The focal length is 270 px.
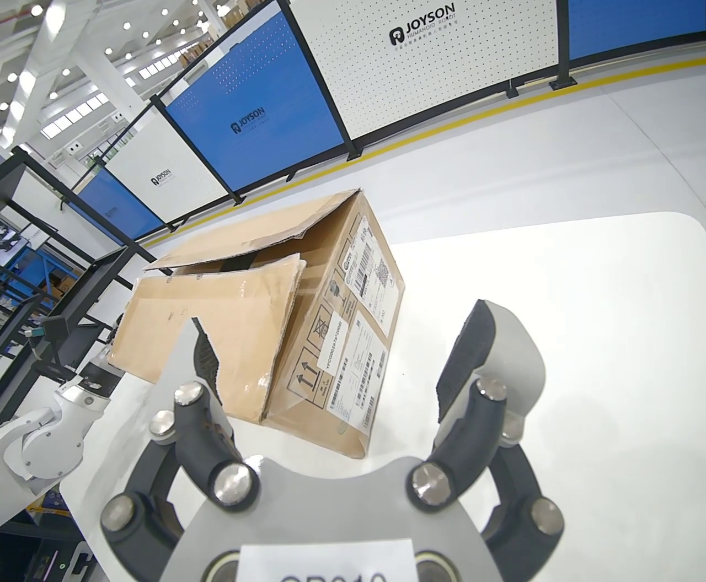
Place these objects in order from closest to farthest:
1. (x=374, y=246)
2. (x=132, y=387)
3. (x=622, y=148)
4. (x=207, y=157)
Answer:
(x=374, y=246) → (x=132, y=387) → (x=622, y=148) → (x=207, y=157)

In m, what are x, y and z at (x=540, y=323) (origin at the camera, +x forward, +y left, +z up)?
(0.275, -0.208, -0.025)

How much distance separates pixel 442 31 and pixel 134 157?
3.02m

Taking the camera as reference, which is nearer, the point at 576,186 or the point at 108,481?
the point at 108,481

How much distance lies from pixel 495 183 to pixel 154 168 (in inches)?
127.05

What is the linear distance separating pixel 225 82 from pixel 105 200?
2.32 metres

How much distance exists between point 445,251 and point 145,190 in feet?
12.43

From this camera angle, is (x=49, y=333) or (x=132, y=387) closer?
(x=49, y=333)

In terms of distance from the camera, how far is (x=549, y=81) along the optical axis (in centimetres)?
162.7

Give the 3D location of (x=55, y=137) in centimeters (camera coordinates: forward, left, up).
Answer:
(369.3, 438.8, 252.8)

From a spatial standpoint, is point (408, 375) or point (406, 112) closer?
point (408, 375)

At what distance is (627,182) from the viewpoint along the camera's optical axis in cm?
99.7

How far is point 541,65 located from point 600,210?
4.243 feet

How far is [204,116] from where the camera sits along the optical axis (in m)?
2.23

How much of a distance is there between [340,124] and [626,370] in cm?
243.5

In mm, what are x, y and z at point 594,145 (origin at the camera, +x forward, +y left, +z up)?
(1172, -1217, 752)

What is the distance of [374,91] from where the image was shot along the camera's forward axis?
1.89 metres

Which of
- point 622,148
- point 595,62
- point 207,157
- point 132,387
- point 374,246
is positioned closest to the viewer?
point 374,246

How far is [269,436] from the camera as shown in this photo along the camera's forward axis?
1.154 ft

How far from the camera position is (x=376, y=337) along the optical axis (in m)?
0.30

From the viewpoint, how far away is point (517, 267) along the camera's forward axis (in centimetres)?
32.4

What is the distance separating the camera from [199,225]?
305.6cm

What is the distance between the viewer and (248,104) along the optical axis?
2101 mm
